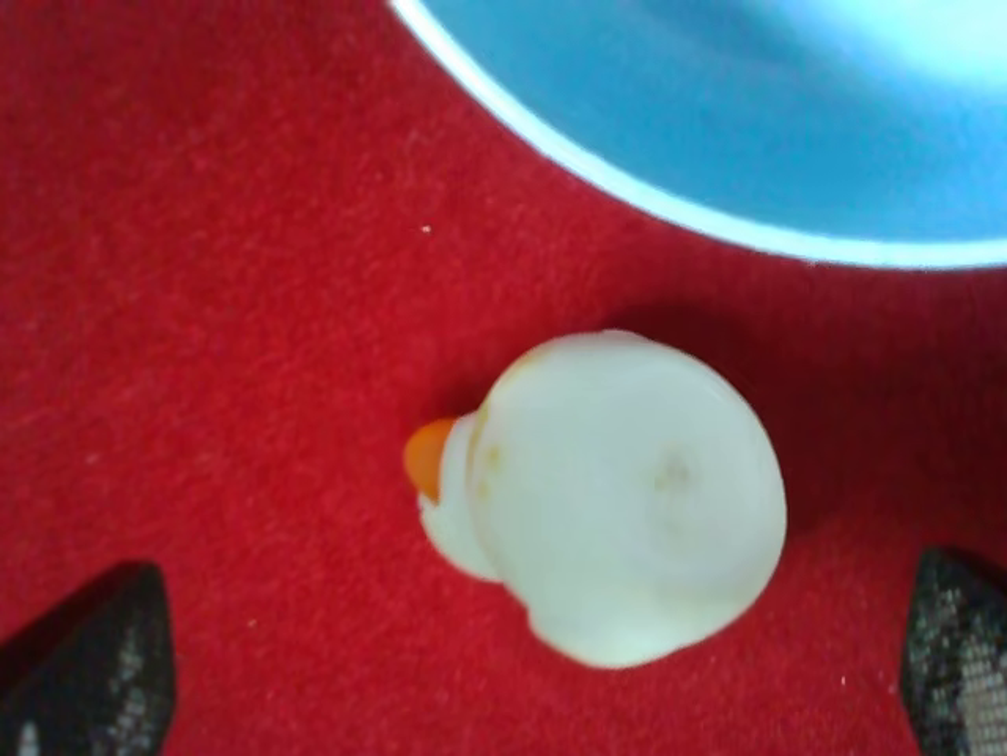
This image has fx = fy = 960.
Operator: need width of the mushroom at (622,498)
[A] 0.041 m
[B] 0.164 m
[C] 0.327 m
[D] 0.082 m
Robot: A
Operator: In this picture, how far from the camera is the mushroom at (622,498)?
[A] 0.054 m
[B] 0.119 m
Robot: B
